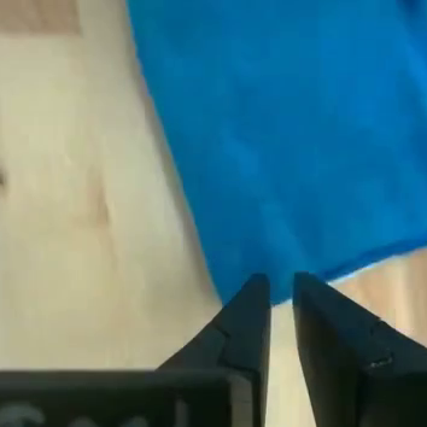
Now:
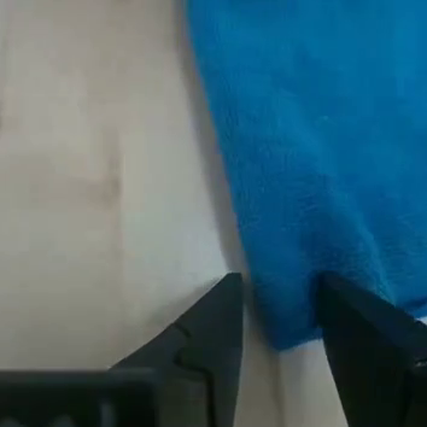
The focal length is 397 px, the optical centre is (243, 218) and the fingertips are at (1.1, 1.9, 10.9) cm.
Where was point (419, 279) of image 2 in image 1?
[333, 252]
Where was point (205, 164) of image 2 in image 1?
[167, 178]
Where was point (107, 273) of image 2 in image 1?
[110, 280]
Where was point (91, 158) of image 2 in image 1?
[83, 194]
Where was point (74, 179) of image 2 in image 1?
[73, 213]
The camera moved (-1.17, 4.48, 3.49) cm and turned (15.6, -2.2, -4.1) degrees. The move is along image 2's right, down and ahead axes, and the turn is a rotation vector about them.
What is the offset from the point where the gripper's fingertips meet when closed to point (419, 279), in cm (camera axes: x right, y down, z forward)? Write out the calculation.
Match in image 1: (333, 252)
Lens distortion: small
Without the rotation = (333, 252) rotated by (-15.6, 2.2, 4.1) degrees = (349, 375)
Shift in y = 375 - 279 = 96 px
Pixels from centre = 375 - 218 = 157 px
Depth = (focal length * move down - pixels from centre * move ahead) / shift = (397 * 4.48 - 157 * 3.49) / 96 = (1778.56 - 547.93) / 96 = 1230.63 / 96 = 12.8 cm
Right of the camera = (x - centre x) * depth / focal length = (419 - 243) * 12.8 / 397 = 5.7 cm
Down from the camera = (y - centre y) * depth / focal length = (279 - 218) * 12.8 / 397 = 2.0 cm
Offset = (right, down, depth) - fingertips = (5.7, 2.0, 12.8) - (1.1, 1.9, 10.9) = (4.6, 0.1, 1.9) cm
Would closing now pinch that exact spot? no
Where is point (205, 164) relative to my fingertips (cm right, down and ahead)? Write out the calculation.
Match in image 1: (167, 178)
Lens distortion: small
Without the rotation = (167, 178) rotated by (-15.6, 2.2, 4.1) degrees = (181, 282)
Shift in y = 282 - 164 = 118 px
Pixels from centre = 282 - 218 = 64 px
Depth = (focal length * move down - pixels from centre * move ahead) / shift = (397 * 4.48 - 64 * 3.49) / 118 = (1778.56 - 223.36) / 118 = 1555.2 / 118 = 13.2 cm
Right of the camera = (x - centre x) * depth / focal length = (205 - 243) * 13.2 / 397 = -1.3 cm
Down from the camera = (y - centre y) * depth / focal length = (164 - 218) * 13.2 / 397 = -1.8 cm
Offset = (right, down, depth) - fingertips = (-1.3, -1.8, 13.2) - (1.1, 1.9, 10.9) = (-2.4, -3.7, 2.3) cm
Would closing now pinch that exact spot? no
